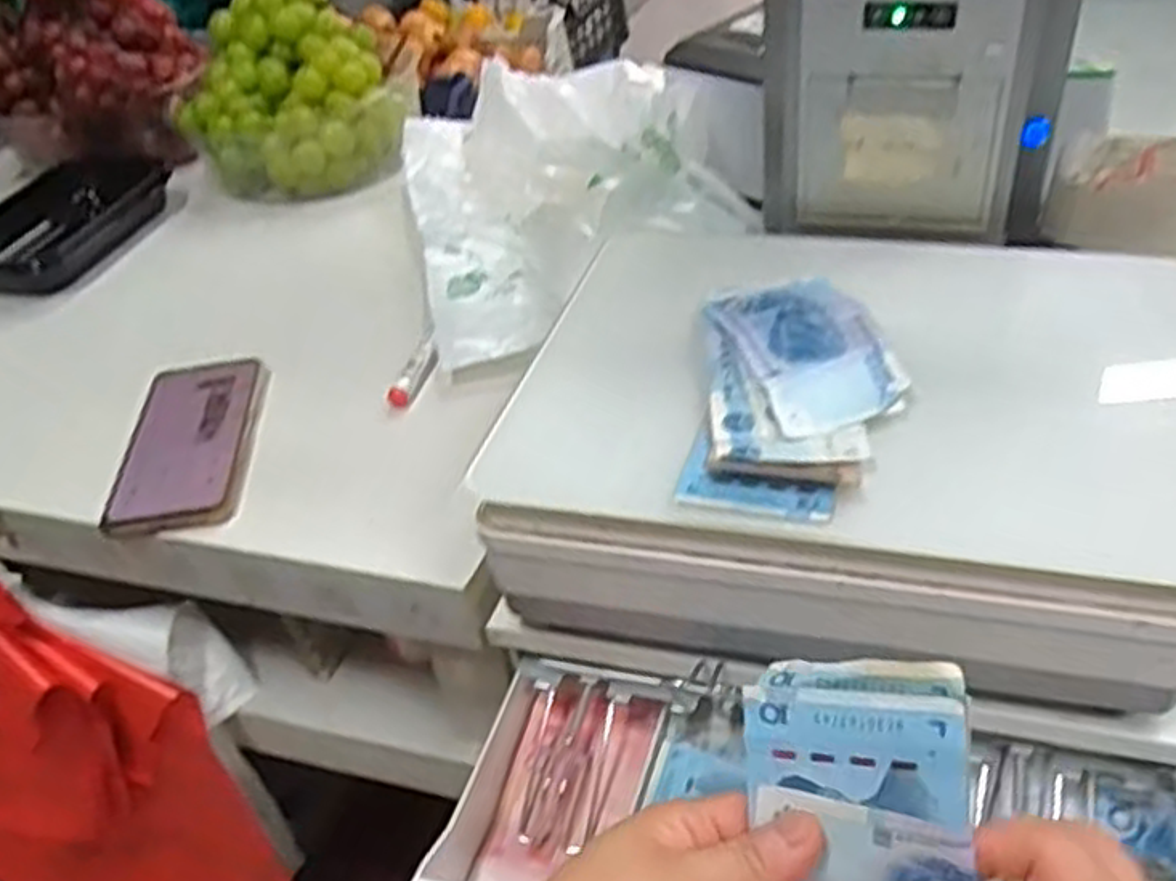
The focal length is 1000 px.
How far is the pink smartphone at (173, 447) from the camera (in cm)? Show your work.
Opposite edges: (260, 361), (101, 530)
Physical size across the line of sight ≈ 15.0 cm
Apparent size = √((260 − 101)² + (530 − 361)²) = 232 px
Depth = focal length × physical size / apparent size = 1000 × 15.0 / 232 = 64.7 cm
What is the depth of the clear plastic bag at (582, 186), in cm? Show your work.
Opposite edges: (438, 368), (746, 201)
Physical size across the line of sight ≈ 26.8 cm
Apparent size = √((746 − 438)² + (368 − 201)²) = 350 px
Depth = focal length × physical size / apparent size = 1000 × 26.8 / 350 = 76.6 cm
